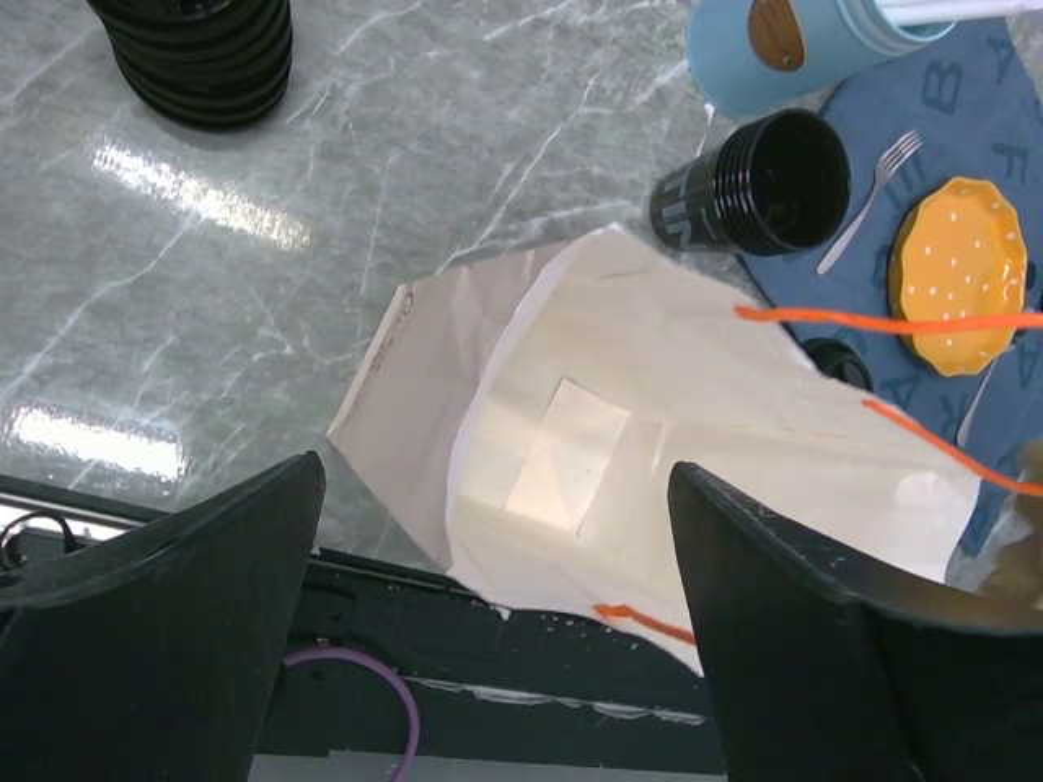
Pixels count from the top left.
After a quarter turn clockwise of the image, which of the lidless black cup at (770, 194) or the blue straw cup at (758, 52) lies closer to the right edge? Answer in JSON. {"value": "the blue straw cup"}
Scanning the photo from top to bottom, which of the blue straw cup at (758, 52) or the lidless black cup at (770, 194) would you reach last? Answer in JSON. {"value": "the lidless black cup"}
